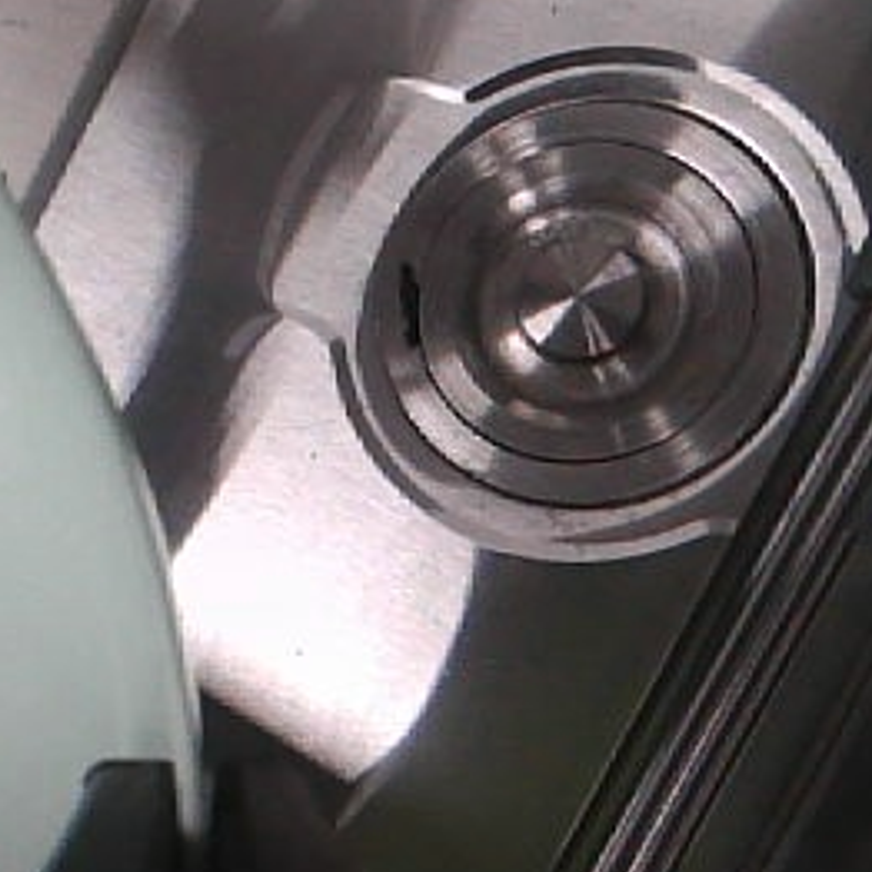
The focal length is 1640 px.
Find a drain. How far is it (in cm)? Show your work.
Location: (597, 307)
Edge pixels: (477, 535), (720, 72)
Size in the image = √((720 − 477)² + (535 − 72)²) = 523 px
Actual size ≈ 13.9 cm
Depth = focal length × actual size ÷ size in the image = 1640 × 13.9 ÷ 523 = 43.6 cm
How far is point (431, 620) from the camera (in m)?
0.444
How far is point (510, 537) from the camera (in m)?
0.443
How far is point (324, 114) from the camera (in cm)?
47.5
